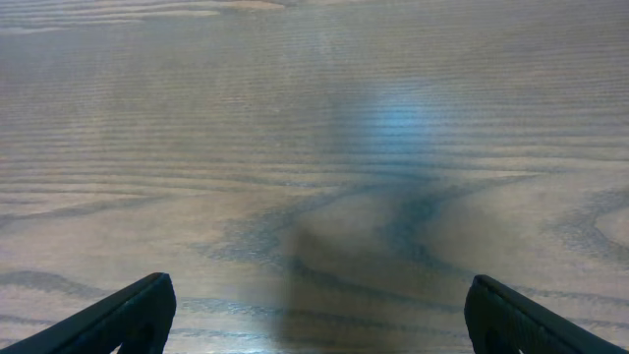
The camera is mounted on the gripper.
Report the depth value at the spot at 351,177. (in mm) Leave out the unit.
217
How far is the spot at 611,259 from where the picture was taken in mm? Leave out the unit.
183
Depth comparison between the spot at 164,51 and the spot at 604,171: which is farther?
spot at 164,51
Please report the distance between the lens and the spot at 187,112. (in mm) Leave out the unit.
252
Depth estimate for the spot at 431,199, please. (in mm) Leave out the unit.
206
